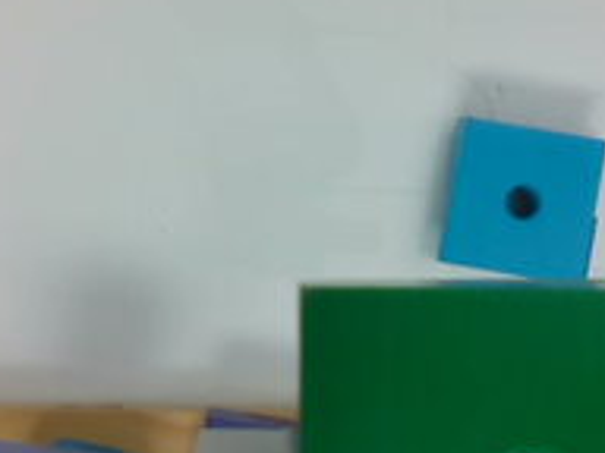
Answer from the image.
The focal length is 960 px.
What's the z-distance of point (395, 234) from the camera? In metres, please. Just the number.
0.485
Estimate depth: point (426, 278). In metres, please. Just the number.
0.487
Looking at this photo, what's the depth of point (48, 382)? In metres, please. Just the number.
0.476
